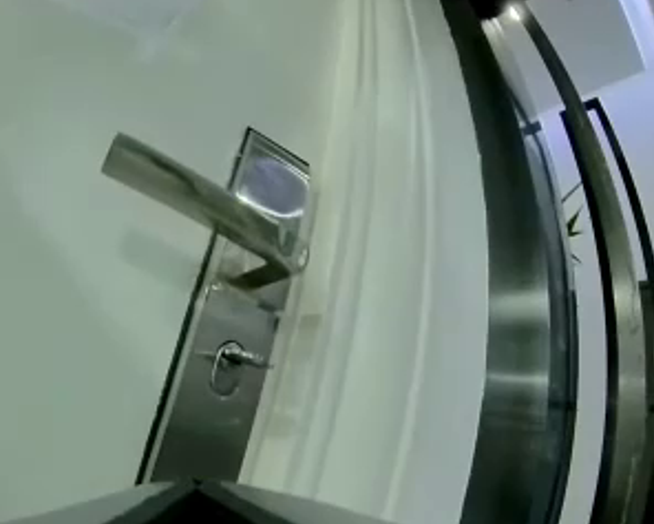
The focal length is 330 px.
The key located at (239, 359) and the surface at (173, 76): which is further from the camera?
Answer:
surface at (173, 76)
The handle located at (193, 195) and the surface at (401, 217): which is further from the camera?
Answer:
surface at (401, 217)
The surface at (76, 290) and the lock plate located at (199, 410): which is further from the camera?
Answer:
lock plate located at (199, 410)
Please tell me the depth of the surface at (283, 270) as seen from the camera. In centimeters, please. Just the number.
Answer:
21.0
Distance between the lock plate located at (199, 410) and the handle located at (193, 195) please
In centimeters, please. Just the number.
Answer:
13.2
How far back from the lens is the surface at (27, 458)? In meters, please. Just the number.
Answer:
0.113
